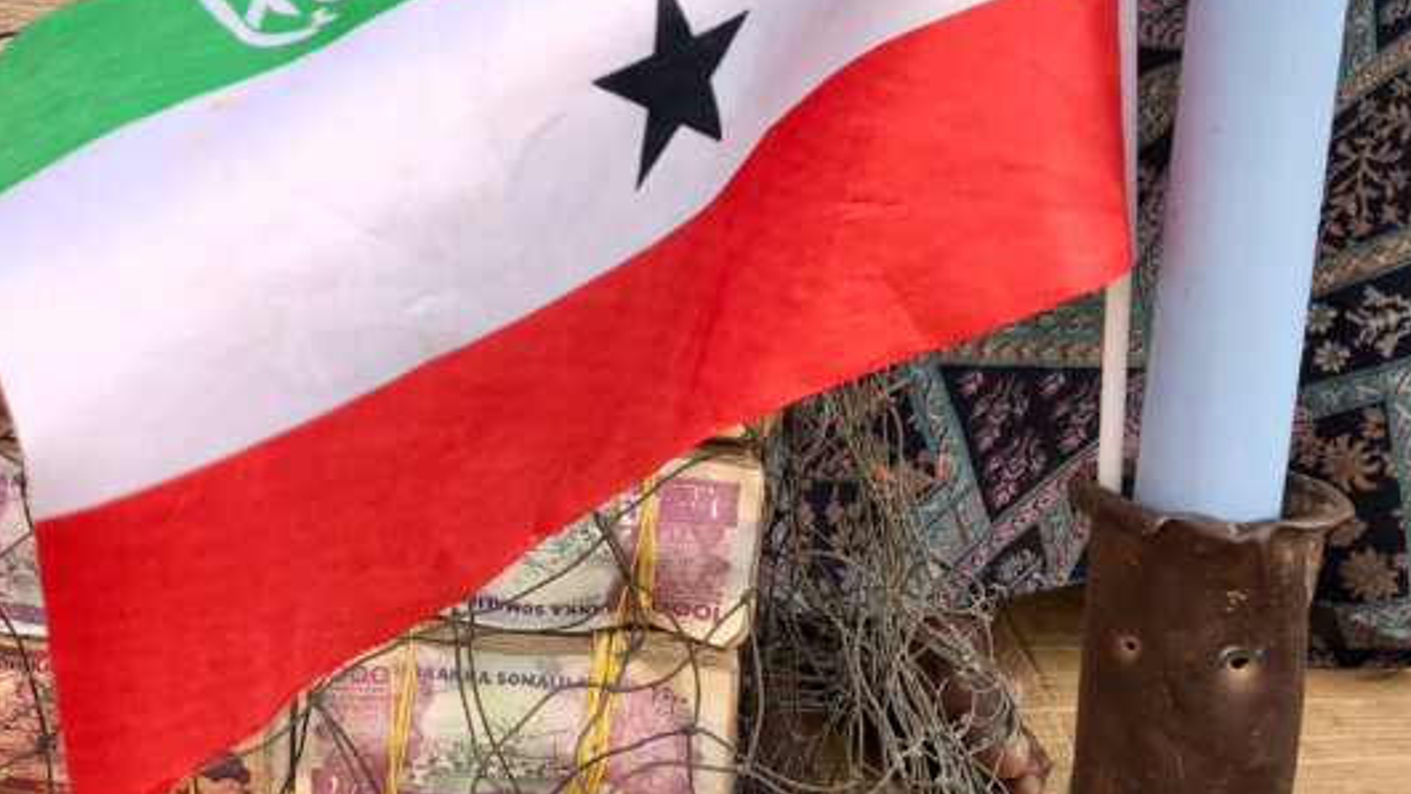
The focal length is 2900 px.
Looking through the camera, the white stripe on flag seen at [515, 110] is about 0.721 m away.
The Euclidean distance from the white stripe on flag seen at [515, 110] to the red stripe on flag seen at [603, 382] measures 0.079 m.
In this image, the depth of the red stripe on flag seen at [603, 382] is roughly 0.756 m.
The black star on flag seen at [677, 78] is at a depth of 0.738 m.
